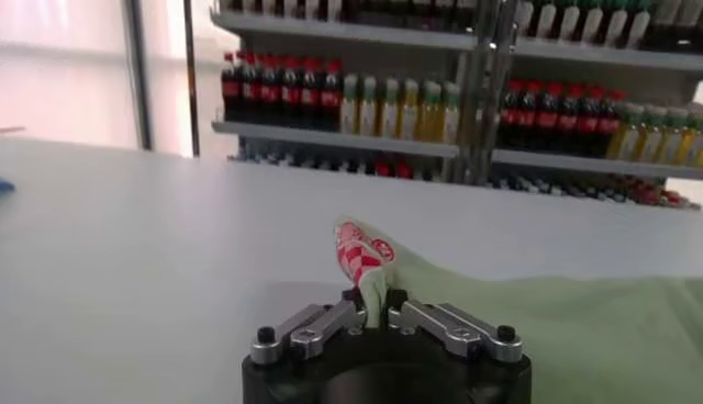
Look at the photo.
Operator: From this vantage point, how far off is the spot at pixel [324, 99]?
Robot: Looks like 125 centimetres.
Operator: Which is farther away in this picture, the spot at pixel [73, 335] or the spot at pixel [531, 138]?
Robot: The farther one is the spot at pixel [531, 138].
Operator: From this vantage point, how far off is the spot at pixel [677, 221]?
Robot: I'd say 54 centimetres.
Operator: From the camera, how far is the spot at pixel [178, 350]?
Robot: Somewhere near 23 centimetres.
